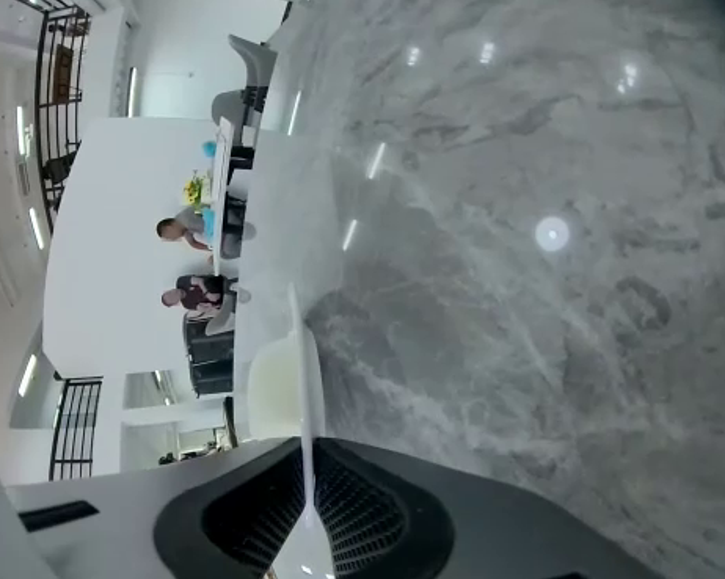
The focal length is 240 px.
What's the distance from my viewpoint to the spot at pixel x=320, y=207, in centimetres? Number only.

16.6

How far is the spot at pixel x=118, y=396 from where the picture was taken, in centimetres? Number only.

242.9

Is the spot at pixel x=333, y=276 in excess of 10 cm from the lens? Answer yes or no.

Yes.

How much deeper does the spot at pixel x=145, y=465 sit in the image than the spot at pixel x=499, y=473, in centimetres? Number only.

230.4

